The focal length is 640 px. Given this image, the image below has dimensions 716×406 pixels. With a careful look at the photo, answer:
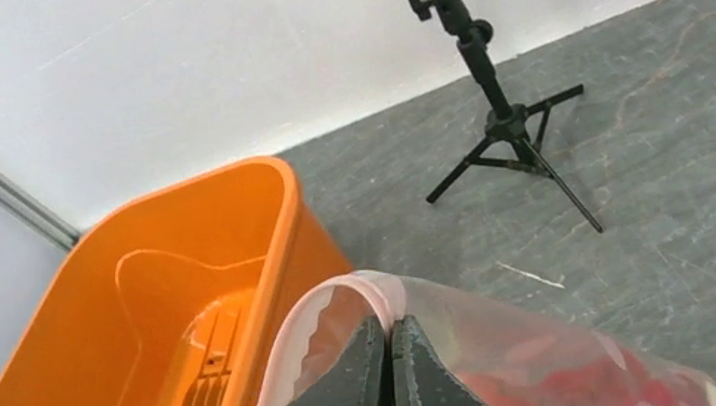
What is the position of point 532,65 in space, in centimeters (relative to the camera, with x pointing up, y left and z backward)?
(14.9, -19.2, -70.2)

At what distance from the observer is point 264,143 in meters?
0.899

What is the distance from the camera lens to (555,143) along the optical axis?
0.602 m

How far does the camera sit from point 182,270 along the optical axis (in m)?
0.655

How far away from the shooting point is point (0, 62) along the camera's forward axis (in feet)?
2.835

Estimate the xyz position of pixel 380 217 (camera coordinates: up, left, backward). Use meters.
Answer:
(-0.016, -0.024, -0.670)

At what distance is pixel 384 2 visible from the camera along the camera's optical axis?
0.737 m

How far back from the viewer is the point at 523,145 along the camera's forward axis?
54.3 centimetres

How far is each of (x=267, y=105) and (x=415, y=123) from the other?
21.9 cm

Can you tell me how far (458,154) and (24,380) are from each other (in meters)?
0.452

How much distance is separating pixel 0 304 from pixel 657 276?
92.2cm

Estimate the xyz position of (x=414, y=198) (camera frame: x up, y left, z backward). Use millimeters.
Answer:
(4, -59, -660)

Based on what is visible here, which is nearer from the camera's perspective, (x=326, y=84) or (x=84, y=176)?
(x=326, y=84)

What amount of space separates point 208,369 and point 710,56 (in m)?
0.553

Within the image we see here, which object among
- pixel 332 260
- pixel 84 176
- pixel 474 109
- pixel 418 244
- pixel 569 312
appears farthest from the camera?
pixel 84 176

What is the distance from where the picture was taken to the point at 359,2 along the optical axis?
74.1 centimetres

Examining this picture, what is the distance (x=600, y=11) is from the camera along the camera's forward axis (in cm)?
69.3

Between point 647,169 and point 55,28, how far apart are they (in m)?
0.700

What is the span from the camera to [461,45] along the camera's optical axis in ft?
1.657

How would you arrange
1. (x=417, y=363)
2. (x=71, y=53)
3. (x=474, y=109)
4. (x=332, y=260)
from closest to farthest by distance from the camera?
(x=417, y=363) → (x=332, y=260) → (x=474, y=109) → (x=71, y=53)

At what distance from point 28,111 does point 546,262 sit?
75.1 centimetres

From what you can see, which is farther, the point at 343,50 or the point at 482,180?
the point at 343,50

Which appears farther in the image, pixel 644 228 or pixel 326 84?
pixel 326 84
